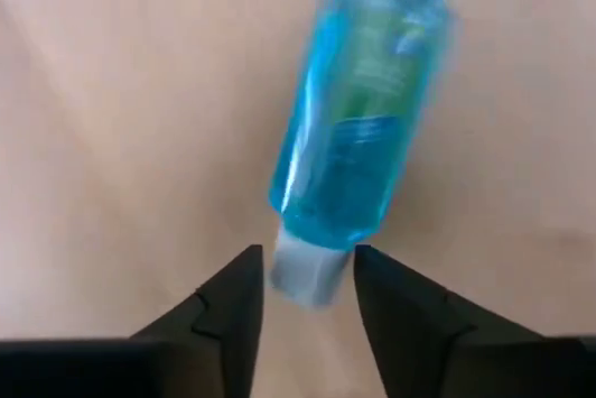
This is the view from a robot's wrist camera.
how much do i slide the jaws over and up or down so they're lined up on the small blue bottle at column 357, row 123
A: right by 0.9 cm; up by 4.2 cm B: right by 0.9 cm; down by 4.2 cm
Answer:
A: right by 0.9 cm; up by 4.2 cm
